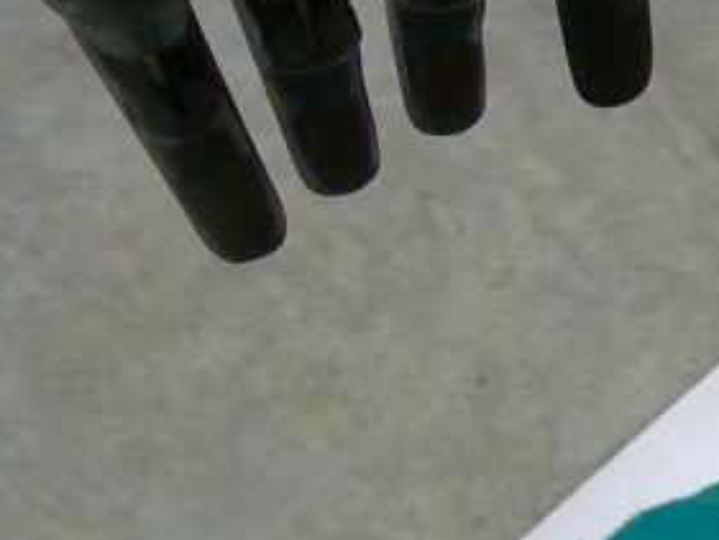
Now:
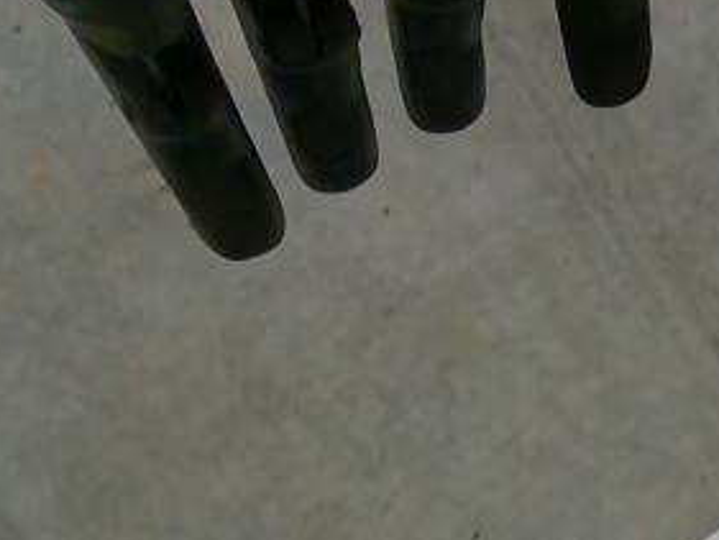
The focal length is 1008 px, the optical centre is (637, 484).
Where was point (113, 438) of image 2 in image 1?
[76, 315]
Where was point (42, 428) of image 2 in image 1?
out of view
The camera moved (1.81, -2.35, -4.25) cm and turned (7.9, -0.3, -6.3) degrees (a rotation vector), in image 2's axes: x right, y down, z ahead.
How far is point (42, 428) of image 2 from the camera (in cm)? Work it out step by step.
Match in image 1: out of view, so can't triangulate
Estimated depth ≈ 63.6 cm
